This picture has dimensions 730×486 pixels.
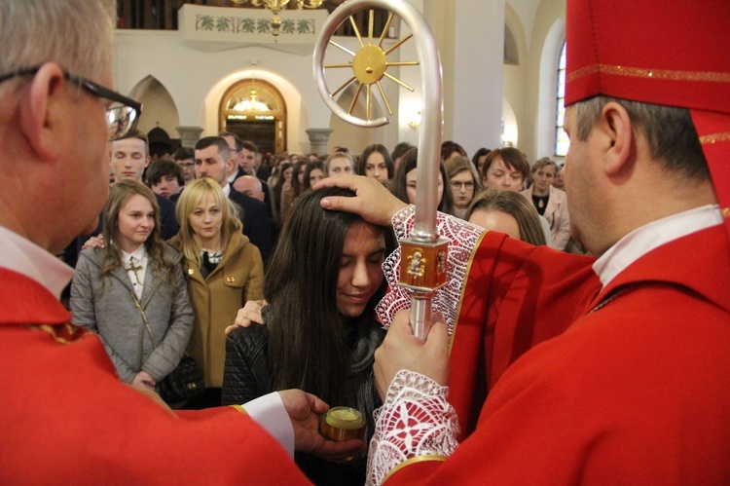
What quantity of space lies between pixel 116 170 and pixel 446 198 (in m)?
2.13

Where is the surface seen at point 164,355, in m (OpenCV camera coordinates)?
(-0.98, 0.55, 3.25)

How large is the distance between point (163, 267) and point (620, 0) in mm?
2771

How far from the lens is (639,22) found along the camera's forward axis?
1091 millimetres

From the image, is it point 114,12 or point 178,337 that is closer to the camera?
point 114,12

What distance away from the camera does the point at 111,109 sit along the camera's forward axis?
3.58 feet

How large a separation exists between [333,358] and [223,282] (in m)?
1.77

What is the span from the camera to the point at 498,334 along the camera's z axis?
1664mm

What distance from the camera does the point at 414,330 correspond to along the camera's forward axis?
1.27 m

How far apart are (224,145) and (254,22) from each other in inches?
485

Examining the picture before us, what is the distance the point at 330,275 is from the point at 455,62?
6666 mm

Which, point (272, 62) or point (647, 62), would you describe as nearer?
point (647, 62)

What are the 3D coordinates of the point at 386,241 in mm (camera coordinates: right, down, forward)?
(67, -6, 2029)

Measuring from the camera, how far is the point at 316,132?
17.1 m

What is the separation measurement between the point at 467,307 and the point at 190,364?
6.78ft

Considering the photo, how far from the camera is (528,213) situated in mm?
2869

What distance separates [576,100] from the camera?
46.4 inches

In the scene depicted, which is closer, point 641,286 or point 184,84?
point 641,286

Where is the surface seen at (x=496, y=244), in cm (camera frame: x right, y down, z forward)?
(34, 1, 174)

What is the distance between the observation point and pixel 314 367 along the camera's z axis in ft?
6.38

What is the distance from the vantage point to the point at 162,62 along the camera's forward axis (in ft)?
53.1

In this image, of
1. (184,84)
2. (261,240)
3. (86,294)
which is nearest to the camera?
(86,294)

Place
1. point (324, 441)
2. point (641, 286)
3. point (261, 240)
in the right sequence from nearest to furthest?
1. point (641, 286)
2. point (324, 441)
3. point (261, 240)
